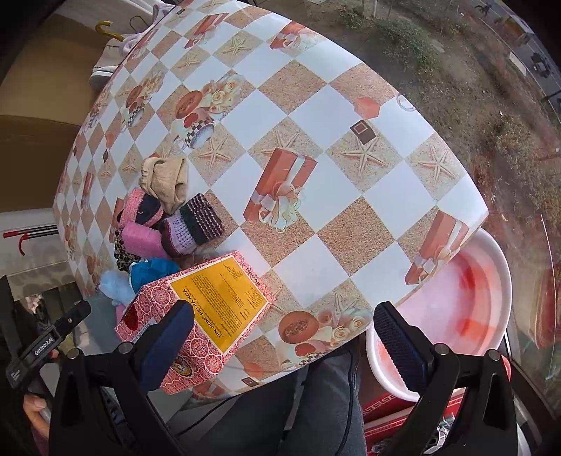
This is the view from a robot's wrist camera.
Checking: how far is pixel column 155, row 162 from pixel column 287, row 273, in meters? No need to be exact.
0.23m.
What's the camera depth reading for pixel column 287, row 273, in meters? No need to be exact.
0.25m.
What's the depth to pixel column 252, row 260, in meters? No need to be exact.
0.26m.
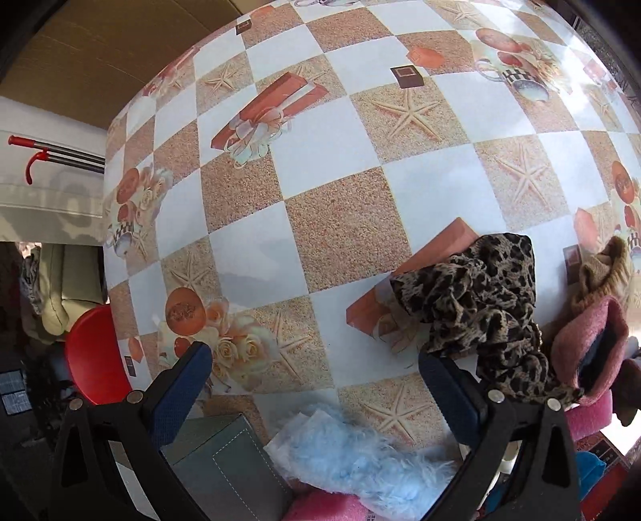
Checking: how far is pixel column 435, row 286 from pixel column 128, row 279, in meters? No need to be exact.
0.29m.
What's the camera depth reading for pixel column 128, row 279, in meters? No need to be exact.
0.22m.
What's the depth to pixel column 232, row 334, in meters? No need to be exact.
0.18m.
